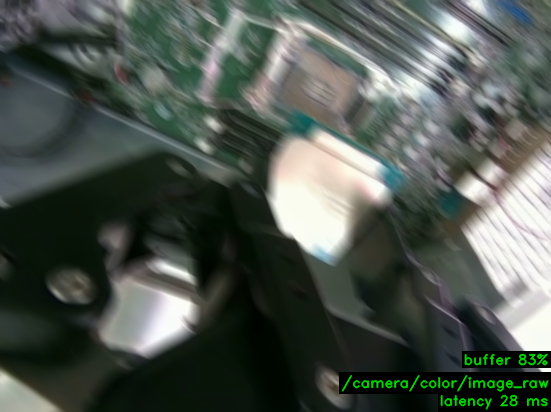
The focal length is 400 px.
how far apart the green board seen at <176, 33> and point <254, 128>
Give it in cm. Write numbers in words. nine centimetres
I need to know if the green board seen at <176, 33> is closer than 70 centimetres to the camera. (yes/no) yes
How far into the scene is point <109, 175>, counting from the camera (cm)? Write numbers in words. nine centimetres
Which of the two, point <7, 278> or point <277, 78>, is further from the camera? point <277, 78>
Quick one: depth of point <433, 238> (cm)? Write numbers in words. thirty-five centimetres
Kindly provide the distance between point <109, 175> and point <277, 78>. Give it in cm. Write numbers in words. twenty-three centimetres
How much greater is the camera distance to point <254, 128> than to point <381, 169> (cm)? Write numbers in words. seventeen centimetres
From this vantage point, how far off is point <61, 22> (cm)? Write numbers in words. thirty centimetres
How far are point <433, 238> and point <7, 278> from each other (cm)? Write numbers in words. thirty-five centimetres
